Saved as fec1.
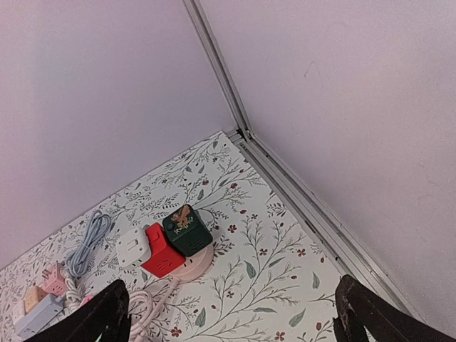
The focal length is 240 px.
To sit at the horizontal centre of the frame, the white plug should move right.
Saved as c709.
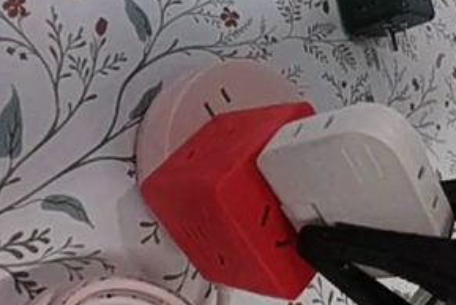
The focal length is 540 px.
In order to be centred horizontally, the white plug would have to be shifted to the left.
